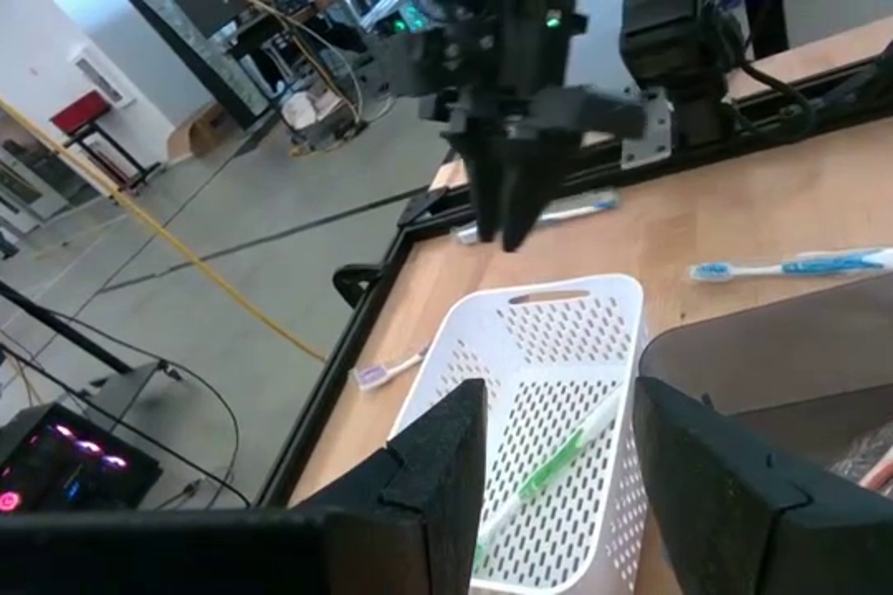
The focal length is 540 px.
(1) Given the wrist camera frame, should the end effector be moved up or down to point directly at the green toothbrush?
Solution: down
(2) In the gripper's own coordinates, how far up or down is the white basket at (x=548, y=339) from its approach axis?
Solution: 105mm down
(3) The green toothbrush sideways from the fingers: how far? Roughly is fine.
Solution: 47mm right
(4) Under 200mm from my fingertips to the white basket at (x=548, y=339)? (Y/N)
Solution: N
